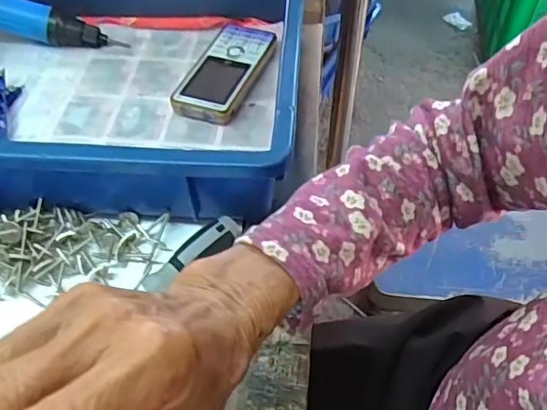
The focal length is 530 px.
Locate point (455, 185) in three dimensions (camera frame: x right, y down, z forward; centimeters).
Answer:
(10.5, -1.1, 30.5)

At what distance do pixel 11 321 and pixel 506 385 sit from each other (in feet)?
1.018

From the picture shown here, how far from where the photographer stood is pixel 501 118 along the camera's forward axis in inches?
10.59

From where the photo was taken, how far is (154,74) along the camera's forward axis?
53.4cm

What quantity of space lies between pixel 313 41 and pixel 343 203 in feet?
1.177

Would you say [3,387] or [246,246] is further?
[246,246]

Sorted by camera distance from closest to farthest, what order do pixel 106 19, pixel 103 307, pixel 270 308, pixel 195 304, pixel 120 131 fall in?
pixel 103 307
pixel 195 304
pixel 270 308
pixel 120 131
pixel 106 19

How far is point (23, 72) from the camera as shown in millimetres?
541

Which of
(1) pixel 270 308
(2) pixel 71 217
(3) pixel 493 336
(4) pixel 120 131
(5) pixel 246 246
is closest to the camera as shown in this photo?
(1) pixel 270 308

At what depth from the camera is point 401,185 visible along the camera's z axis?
293mm

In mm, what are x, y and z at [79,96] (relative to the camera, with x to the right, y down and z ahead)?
(-180, -99, 515)

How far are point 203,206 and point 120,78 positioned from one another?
0.197 metres

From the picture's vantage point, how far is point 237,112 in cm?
48.4

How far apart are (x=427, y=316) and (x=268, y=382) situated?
0.614 feet

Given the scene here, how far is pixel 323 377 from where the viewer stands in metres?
0.437

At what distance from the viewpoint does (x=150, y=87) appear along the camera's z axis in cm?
52.0

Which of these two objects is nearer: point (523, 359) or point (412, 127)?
point (523, 359)

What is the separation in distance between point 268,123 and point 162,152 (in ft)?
0.478

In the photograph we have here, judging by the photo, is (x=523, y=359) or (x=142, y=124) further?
(x=142, y=124)

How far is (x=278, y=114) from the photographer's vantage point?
0.371m

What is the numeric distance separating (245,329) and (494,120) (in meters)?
0.163

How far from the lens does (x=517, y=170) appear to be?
0.882ft

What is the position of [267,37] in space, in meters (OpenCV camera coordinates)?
(-0.005, -0.160, 0.535)
